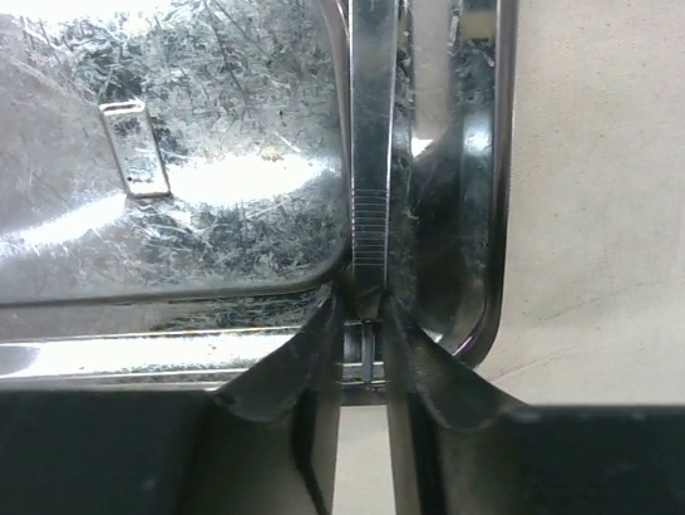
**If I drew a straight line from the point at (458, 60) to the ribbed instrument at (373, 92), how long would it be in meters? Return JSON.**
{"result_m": 0.021}

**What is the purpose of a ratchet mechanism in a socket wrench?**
It allows the wrench to turn a fastener in one direction while moving freely in the other, so that the tool need not be repositioned after each stroke.

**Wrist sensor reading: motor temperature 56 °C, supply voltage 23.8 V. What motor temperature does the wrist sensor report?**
56 °C

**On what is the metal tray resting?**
The metal tray is resting on a pale, cream-coloured surface.

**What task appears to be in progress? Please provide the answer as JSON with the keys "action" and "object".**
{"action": "grasping or placing", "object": "slender metal instrument"}

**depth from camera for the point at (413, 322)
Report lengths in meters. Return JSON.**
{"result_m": 0.118}

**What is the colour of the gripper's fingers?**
Black or dark grey

